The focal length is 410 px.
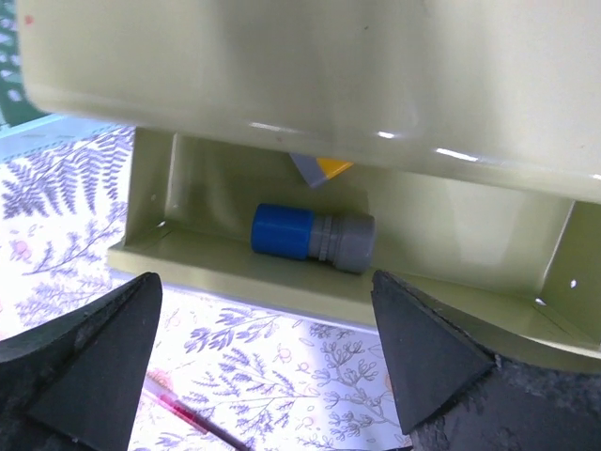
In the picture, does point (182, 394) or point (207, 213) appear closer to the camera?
point (207, 213)

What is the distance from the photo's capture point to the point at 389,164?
0.138 m

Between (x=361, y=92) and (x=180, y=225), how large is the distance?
0.154 metres

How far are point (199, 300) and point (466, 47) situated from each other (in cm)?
28.0

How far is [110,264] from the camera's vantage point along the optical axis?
0.188m

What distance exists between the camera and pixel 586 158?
5.20 inches

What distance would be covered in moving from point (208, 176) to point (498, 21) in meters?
0.166

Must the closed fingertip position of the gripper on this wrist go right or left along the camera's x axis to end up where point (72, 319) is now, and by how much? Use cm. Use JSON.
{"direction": "left", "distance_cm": 4.1}

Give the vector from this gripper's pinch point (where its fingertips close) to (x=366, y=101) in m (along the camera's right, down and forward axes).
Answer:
(0.033, -0.058, -0.020)

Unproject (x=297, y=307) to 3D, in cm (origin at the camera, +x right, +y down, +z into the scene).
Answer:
(-0.2, 3.9, 19.1)

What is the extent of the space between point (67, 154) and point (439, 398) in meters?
0.330

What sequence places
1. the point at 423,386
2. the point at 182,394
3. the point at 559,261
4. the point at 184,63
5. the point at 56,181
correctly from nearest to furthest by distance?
the point at 423,386 < the point at 184,63 < the point at 559,261 < the point at 56,181 < the point at 182,394

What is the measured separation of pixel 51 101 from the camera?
0.135m

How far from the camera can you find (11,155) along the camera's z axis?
0.985ft

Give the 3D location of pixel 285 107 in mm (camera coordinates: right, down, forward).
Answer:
(-5, -38, 130)

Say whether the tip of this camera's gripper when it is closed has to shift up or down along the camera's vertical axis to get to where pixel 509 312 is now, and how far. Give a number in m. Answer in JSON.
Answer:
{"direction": "down", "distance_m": 0.026}

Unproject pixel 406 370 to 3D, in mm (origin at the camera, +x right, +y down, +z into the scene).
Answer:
(29, 40, 114)

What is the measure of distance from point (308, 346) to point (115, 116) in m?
0.260

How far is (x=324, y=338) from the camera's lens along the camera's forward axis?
34.4 cm

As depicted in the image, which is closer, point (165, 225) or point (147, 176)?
point (147, 176)

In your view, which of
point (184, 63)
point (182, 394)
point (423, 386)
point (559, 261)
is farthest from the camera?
point (182, 394)

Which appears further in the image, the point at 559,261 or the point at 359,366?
the point at 359,366

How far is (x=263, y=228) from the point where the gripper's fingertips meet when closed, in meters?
0.072

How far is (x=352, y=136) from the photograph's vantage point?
13.3cm

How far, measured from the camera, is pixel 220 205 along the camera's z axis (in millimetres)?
242

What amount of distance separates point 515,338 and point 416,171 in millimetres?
67

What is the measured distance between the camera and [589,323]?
0.676 ft
